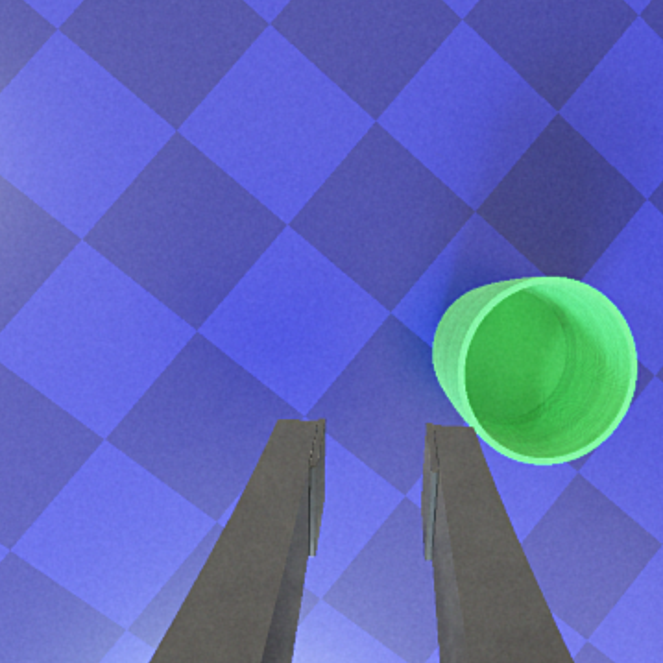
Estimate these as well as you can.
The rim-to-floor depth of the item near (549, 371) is 3.5cm.
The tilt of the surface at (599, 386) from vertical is 4°.
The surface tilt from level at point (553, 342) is 0°.
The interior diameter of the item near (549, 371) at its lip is 4.6cm.
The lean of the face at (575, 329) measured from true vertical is 6°.
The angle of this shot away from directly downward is 8°.
